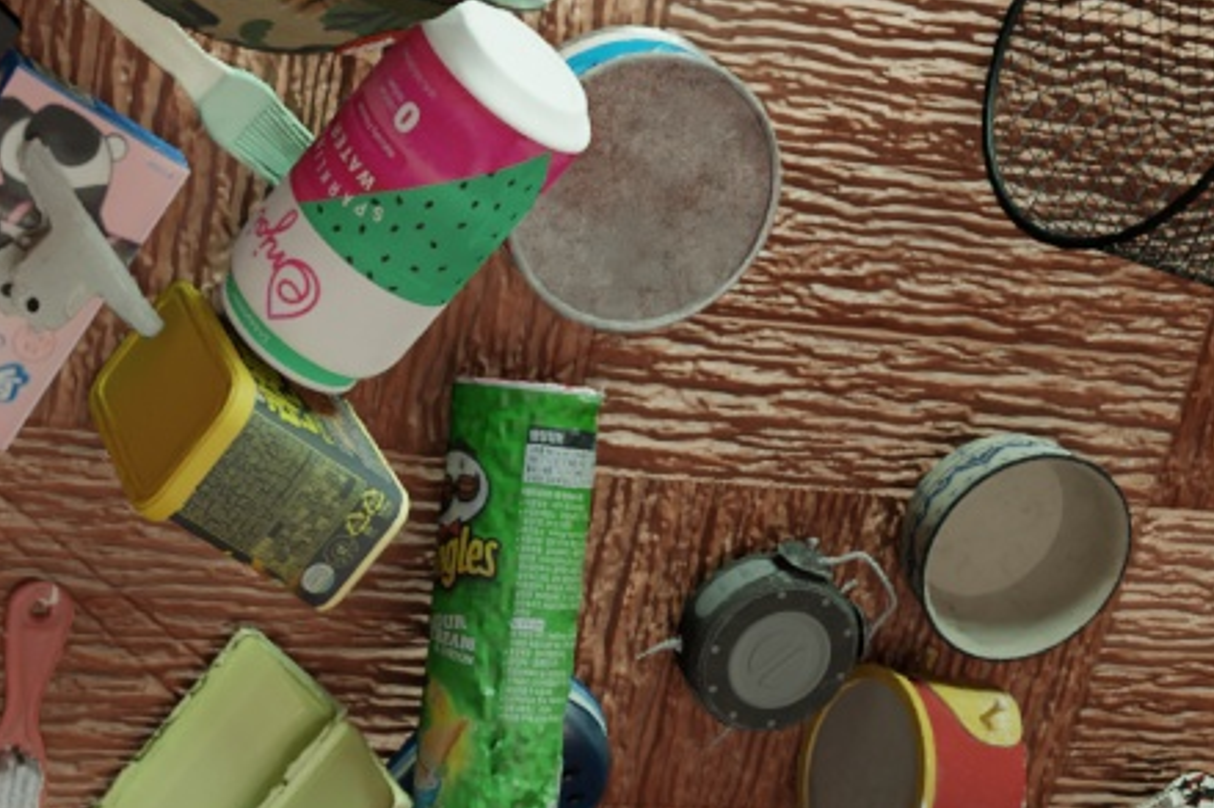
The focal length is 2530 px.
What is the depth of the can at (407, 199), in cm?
107.5
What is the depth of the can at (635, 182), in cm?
114.1
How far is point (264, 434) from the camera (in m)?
1.067
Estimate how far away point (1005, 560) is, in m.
1.252
